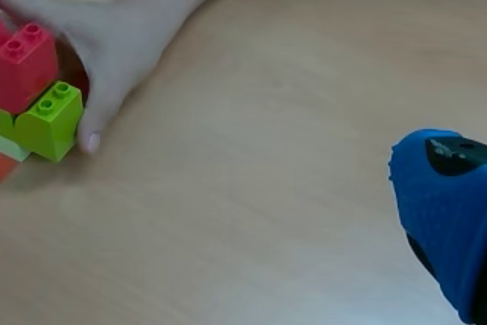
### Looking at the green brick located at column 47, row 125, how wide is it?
Roughly 5.0 centimeters

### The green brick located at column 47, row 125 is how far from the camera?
Roughly 36.1 centimeters

